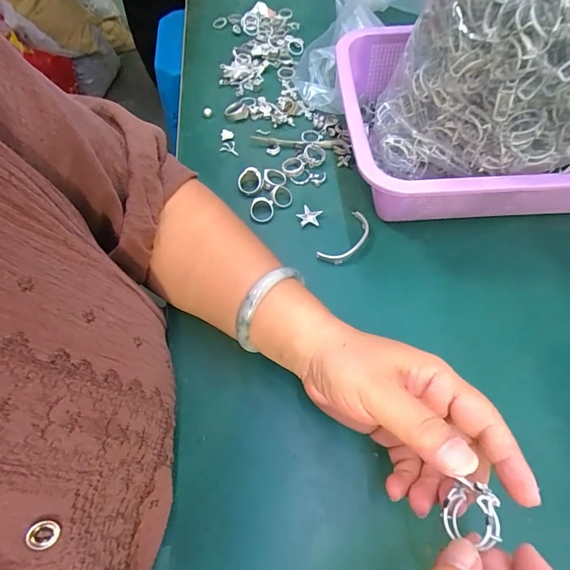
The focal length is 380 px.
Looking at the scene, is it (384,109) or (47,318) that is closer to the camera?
(47,318)

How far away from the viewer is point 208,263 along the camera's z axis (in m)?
0.27

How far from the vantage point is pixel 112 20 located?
1545 mm

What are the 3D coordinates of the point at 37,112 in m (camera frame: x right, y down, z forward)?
(-0.125, -0.087, 0.192)

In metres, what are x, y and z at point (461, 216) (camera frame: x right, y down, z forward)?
(0.166, -0.065, 0.359)

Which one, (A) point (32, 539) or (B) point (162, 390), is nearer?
(A) point (32, 539)

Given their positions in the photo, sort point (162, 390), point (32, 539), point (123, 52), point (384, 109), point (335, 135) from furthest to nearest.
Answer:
point (123, 52) > point (335, 135) > point (384, 109) > point (162, 390) > point (32, 539)

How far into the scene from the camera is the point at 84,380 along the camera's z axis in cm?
18.6

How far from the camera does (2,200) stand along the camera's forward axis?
0.17 metres

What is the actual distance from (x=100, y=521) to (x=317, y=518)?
0.14 metres

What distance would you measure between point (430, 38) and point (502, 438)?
0.28 metres

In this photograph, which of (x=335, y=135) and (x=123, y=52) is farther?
(x=123, y=52)

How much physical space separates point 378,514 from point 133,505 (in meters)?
0.16

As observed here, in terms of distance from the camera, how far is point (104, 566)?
0.598 feet

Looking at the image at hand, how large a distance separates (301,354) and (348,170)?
9.60 inches

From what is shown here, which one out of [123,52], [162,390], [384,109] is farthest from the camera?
[123,52]

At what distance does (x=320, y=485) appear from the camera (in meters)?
0.27

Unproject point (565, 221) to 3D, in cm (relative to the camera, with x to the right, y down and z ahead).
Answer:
(27.2, -6.2, 36.9)

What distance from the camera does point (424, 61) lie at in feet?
0.96

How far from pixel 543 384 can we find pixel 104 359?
1.027 ft

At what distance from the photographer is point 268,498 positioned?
0.26 metres

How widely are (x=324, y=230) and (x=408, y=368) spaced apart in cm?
18.8

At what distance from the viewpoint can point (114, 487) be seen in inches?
7.63
